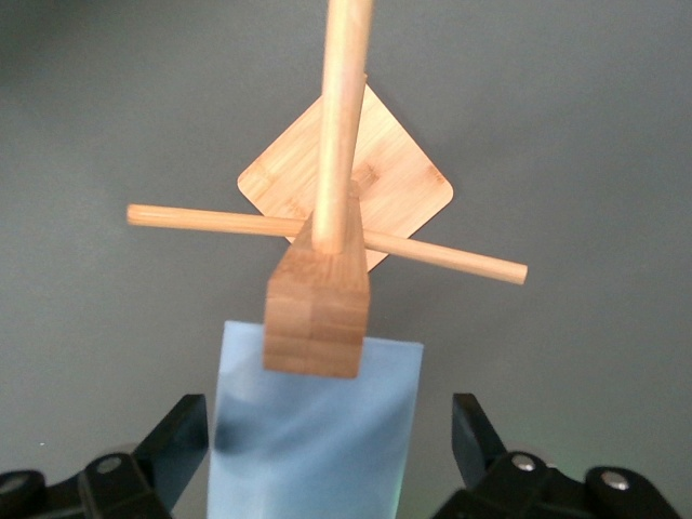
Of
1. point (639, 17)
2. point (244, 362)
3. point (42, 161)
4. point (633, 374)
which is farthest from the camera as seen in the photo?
point (633, 374)

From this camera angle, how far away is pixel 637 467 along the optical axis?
0.521 m

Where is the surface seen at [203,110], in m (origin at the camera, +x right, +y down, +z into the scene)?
(-0.145, -0.150, 0.416)

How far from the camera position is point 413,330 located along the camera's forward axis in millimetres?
475

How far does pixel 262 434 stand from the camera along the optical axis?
127 mm

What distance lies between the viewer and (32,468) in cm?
52.0

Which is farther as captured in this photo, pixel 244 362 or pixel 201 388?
pixel 201 388

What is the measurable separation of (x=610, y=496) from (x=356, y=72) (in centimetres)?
11.1

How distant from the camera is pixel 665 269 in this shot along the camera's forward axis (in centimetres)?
45.8

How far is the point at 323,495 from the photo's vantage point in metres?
0.132

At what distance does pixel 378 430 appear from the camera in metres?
0.138

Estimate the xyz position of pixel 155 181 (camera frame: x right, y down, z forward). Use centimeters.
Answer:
(-20.2, -8.3, 43.3)

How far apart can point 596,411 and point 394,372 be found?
1.574 ft

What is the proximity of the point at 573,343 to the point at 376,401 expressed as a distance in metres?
0.426

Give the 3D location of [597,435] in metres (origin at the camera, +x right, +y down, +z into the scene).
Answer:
(0.305, 0.214, 0.509)

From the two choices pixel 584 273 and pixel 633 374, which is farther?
pixel 633 374

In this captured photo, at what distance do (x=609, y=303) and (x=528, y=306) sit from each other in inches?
3.62

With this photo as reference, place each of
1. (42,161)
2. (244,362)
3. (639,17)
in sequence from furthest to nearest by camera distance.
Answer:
1. (42,161)
2. (639,17)
3. (244,362)

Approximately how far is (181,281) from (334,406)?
0.376 meters

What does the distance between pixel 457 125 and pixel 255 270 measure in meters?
0.260

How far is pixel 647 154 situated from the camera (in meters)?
0.428

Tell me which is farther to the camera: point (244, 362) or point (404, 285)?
point (404, 285)

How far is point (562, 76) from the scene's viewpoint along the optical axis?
0.409 meters
